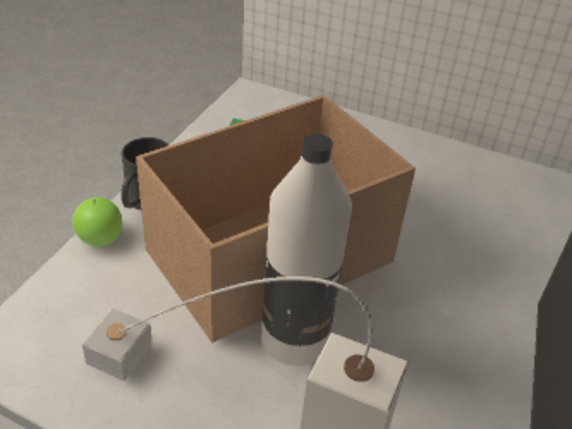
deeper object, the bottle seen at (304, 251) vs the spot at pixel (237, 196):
spot at pixel (237, 196)
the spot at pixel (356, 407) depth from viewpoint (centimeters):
70.0
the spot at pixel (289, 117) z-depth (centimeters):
104.4
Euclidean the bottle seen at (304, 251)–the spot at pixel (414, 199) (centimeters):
43.8
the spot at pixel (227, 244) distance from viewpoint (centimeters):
82.2
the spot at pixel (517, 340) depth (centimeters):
96.1
